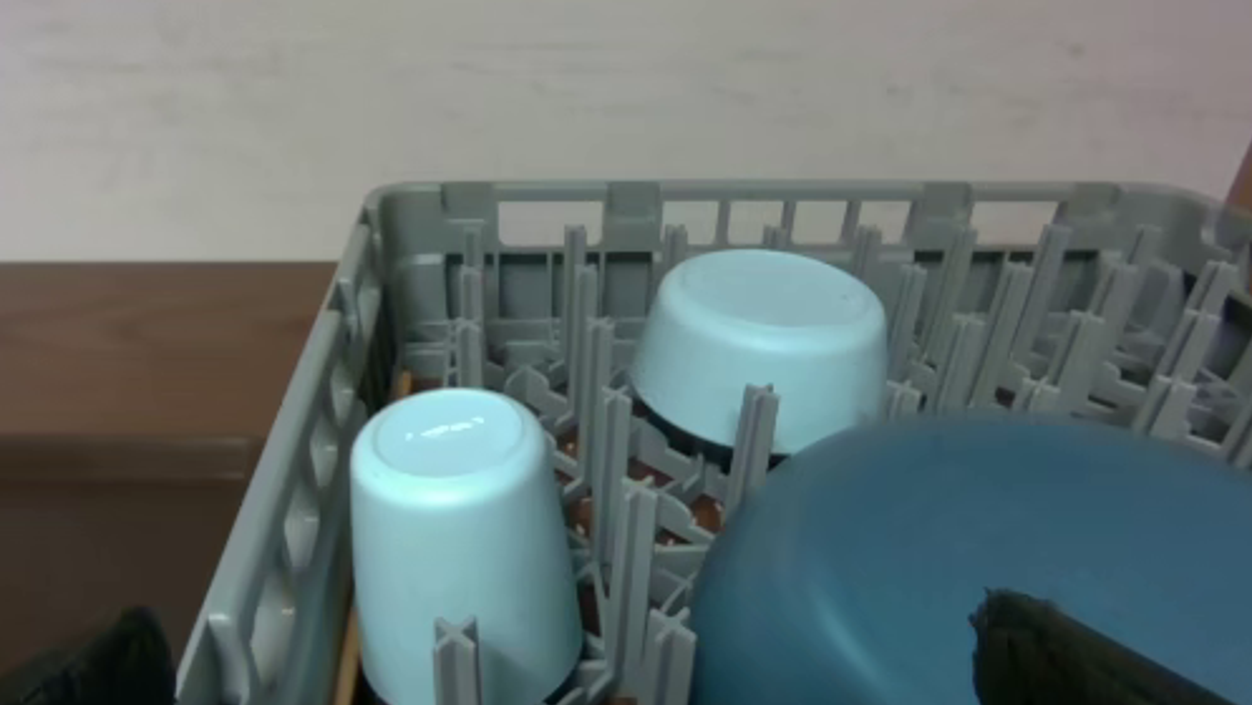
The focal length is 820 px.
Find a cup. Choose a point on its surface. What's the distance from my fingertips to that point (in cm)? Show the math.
Where the fingertips would meet: pixel (555, 671), depth ≈ 9.5 cm
Cup: pixel (459, 542), depth ≈ 22.2 cm
Ahead = object depth - fingertip depth = 22.2 - 9.5 = 12.7 cm
Right of the fingertips ≈ -2.6 cm
Down from the fingertips ≈ 1.2 cm
Total distance = √(ahead² + right² + down²) = √(12.7² + (-2.6)² + 1.2²) = 13.0 cm
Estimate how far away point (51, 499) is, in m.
0.367
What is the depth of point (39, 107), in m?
0.549
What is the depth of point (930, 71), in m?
0.560
